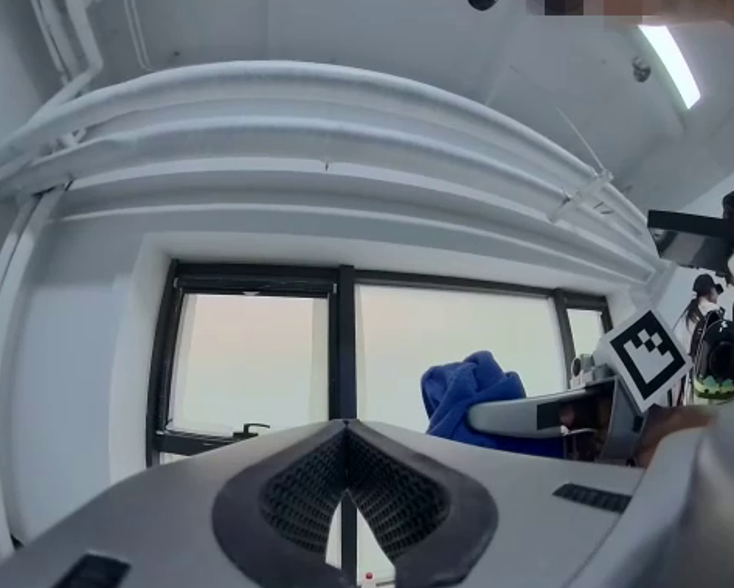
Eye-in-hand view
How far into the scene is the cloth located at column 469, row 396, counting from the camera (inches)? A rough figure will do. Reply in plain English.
Around 8 inches.
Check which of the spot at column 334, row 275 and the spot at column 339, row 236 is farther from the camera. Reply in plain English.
The spot at column 334, row 275 is farther.
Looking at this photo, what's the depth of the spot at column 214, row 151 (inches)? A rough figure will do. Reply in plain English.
Looks like 27 inches.
